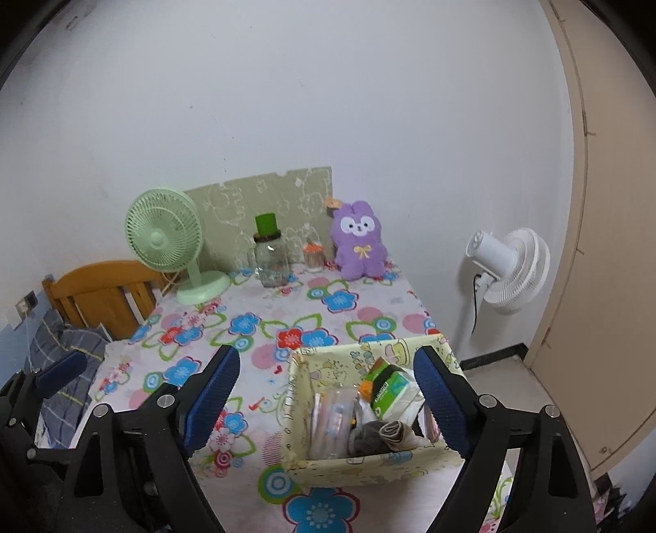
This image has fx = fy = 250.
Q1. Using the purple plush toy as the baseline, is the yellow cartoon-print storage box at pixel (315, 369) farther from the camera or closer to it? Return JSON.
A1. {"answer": "closer"}

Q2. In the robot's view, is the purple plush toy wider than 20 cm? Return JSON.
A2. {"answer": false}

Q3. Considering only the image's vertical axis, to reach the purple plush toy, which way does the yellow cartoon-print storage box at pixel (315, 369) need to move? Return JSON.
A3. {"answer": "up"}

